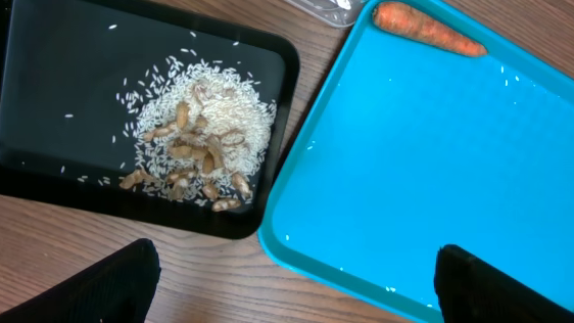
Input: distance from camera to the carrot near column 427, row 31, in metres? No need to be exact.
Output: 0.30
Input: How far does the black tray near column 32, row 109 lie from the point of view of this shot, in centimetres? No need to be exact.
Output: 30
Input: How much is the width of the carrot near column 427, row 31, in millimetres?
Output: 22
